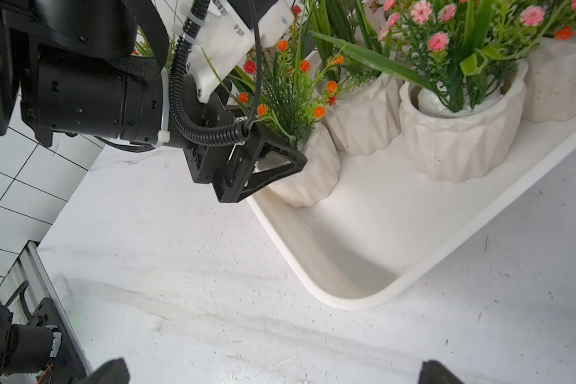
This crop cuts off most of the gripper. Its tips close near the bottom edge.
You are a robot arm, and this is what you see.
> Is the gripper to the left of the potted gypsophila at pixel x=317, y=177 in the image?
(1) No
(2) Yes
(2) Yes
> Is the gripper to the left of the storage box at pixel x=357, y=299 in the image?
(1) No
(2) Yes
(2) Yes
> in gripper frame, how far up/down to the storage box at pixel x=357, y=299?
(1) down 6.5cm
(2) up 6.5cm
(1) down 6.5cm
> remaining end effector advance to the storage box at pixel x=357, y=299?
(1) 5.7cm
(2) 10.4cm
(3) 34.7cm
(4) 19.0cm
(2) 10.4cm
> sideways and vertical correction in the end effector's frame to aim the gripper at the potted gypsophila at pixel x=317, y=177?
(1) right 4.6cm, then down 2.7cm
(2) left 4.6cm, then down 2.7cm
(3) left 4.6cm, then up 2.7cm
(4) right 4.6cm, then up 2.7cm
(1) right 4.6cm, then down 2.7cm
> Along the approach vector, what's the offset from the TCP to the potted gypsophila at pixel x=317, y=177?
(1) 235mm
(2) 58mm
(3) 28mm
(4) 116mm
(1) 235mm
